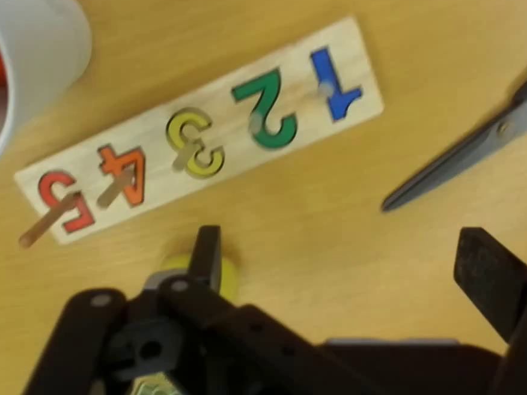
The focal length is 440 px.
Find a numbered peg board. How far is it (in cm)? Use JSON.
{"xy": [225, 125], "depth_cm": 24.9}
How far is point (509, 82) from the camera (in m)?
0.245
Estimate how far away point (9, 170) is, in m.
0.276
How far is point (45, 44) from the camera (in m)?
0.173
